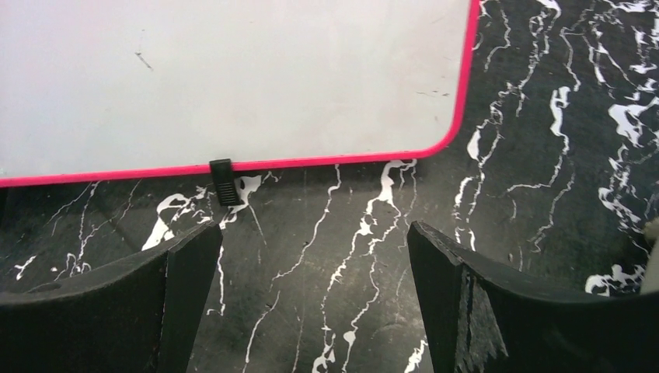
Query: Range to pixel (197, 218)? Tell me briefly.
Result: Maybe 23.1 cm.
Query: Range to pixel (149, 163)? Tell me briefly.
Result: Maybe 20.9 cm.
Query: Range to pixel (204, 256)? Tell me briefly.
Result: Maybe 13.3 cm.
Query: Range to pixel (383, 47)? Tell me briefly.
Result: Maybe 18.5 cm.
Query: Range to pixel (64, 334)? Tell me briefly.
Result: Maybe 6.1 cm.
